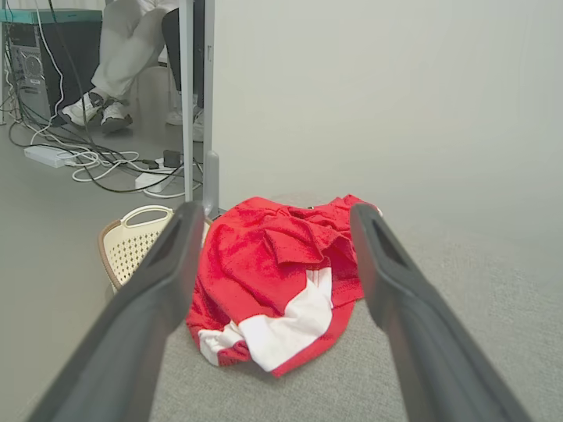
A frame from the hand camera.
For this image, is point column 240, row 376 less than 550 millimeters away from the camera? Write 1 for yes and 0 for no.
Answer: 1
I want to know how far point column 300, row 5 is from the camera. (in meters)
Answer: 0.758 meters
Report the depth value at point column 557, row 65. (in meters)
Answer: 0.599 meters
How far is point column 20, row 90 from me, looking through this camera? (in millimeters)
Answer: 1728 millimeters
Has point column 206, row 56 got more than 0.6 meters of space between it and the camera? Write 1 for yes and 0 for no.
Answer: 1
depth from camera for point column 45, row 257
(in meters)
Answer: 1.007 meters
